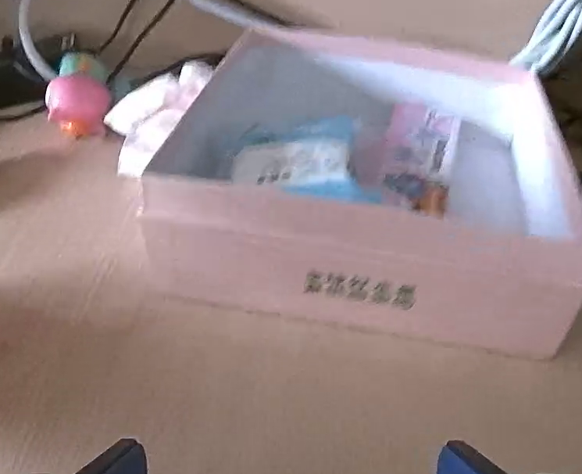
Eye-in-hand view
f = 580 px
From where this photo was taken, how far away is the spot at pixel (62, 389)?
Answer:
234 millimetres
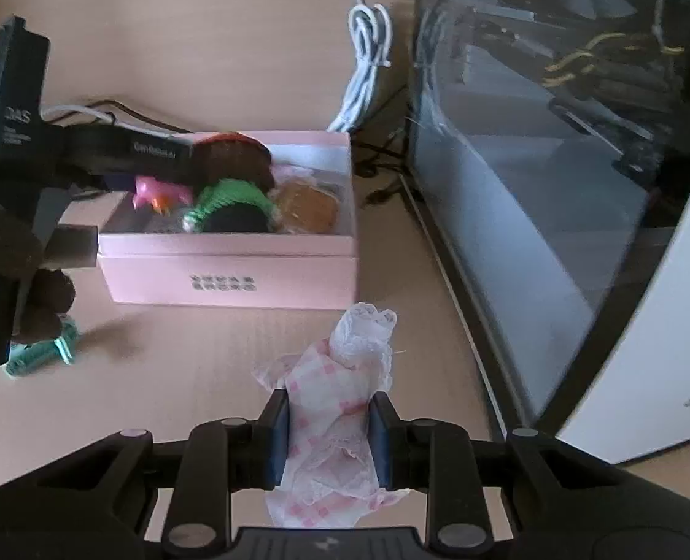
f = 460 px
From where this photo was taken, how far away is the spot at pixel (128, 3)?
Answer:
392 millimetres
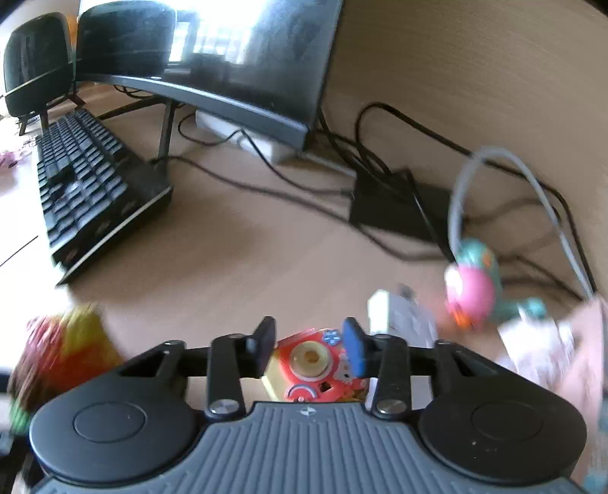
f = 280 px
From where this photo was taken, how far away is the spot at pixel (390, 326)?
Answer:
168 millimetres
